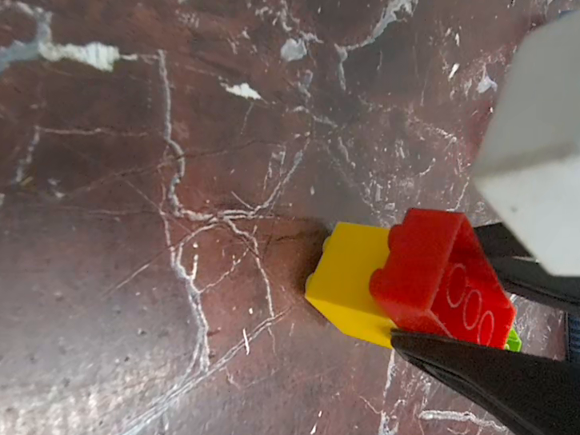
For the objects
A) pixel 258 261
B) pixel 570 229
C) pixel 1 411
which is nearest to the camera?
pixel 570 229

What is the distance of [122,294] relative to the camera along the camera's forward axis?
150 millimetres

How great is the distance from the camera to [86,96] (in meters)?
0.137

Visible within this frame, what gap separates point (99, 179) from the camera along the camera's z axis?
142 millimetres

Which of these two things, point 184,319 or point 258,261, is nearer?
point 184,319

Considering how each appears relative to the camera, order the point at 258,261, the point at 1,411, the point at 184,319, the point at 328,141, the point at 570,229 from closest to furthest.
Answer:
the point at 570,229, the point at 1,411, the point at 184,319, the point at 258,261, the point at 328,141

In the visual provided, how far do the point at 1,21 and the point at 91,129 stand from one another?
0.030m

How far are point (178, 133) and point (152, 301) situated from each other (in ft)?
0.154

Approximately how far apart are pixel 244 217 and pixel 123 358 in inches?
2.27

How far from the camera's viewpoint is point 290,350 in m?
0.205

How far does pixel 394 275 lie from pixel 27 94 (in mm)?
111

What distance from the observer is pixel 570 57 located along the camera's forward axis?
77 millimetres

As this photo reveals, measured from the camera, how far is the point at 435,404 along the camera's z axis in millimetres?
301

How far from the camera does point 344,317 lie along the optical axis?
0.646ft

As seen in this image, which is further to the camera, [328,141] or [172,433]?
[328,141]

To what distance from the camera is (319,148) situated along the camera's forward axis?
0.206 m

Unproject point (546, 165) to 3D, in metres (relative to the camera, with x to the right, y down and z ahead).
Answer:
(0.033, -0.006, 0.071)

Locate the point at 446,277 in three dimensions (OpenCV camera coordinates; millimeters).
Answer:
(48, 18, 166)

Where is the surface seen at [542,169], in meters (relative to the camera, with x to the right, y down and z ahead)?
(0.033, -0.006, 0.072)

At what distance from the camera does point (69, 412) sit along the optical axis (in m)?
0.141

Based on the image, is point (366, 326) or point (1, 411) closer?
point (1, 411)

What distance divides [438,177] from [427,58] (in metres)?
0.056

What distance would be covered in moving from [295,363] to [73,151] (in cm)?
11.5
